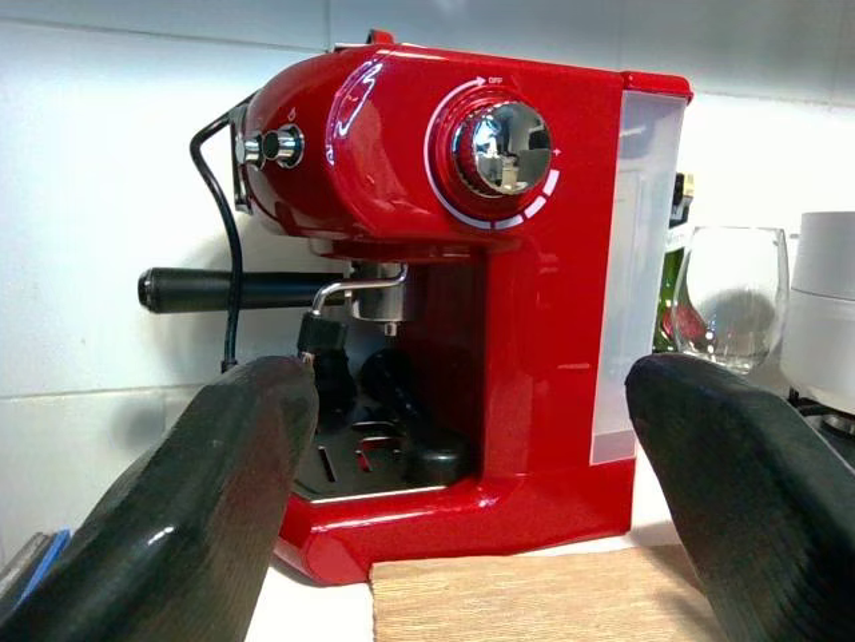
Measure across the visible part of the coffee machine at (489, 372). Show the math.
Actual size ≈ 26.6 cm
Edges: (450, 51), (511, 552)
Size in the image = √((511 − 450)² + (552 − 51)²) = 505 px
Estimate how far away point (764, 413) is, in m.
0.068
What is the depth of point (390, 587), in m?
0.275
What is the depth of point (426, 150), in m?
0.252
